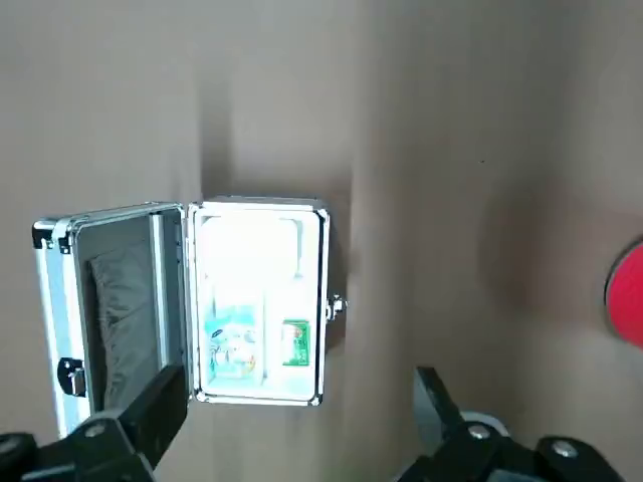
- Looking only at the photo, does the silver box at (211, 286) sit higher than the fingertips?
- Yes.
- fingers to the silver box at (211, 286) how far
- Approximately 35.9 cm.
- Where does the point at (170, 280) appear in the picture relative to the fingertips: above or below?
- Above.
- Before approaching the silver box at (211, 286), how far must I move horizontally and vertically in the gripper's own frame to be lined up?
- Left 13.8 cm, down 4.2 cm.
